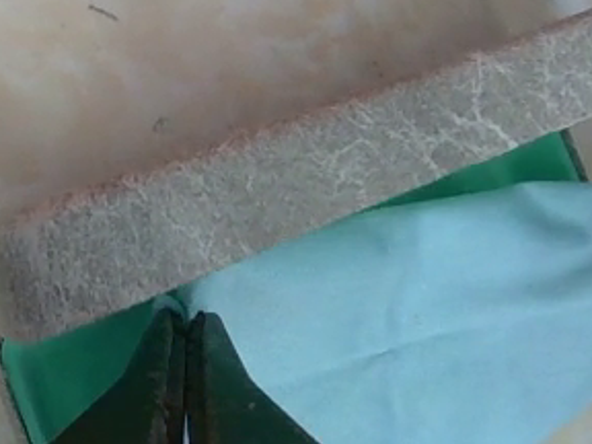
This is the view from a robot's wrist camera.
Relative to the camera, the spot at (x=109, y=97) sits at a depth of 189 mm.
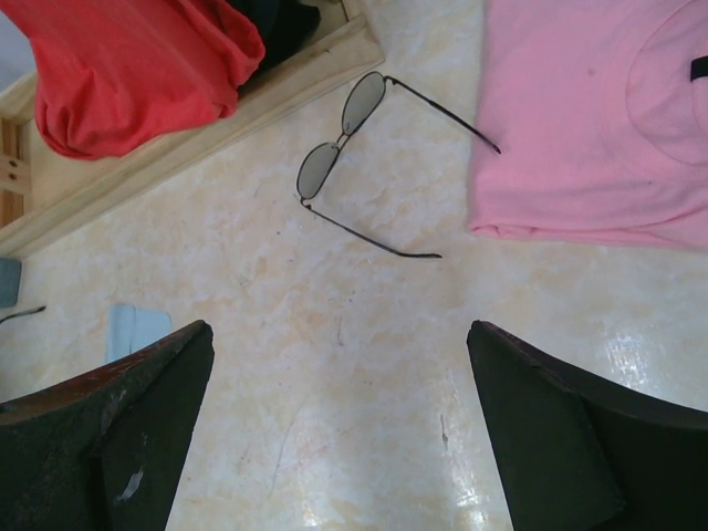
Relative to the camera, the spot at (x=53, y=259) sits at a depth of 577 mm.
